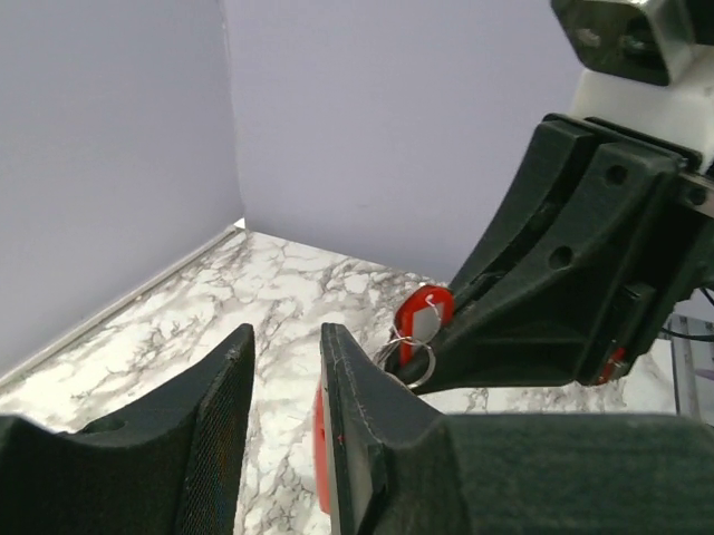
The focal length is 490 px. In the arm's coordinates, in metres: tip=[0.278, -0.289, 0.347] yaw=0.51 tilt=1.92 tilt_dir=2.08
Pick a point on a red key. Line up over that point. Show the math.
Red key: pixel (421, 317)
Where the gripper would land: below the picture
Error right in the picture ≈ 0.049 m
Error up in the picture ≈ 0.031 m
Picture right, in the arm's axes = (cos(yaw), sin(yaw)) = (cos(0.51), sin(0.51)) = (0.873, 0.488)
Picture up, in the arm's axes = (-sin(yaw), cos(yaw)) = (-0.488, 0.873)
Move = error right × picture right + error up × picture up = 0.049 × (0.873, 0.488) + 0.031 × (-0.488, 0.873) = (0.028, 0.051) m
Goal = tip + move = (0.278, -0.289) + (0.028, 0.051) = (0.306, -0.238) m
Length of the move = √(0.028² + 0.051²) = 0.058 m
Lined up before the move (within 0.02 m)? 0.058 ≥ 0.02, so no
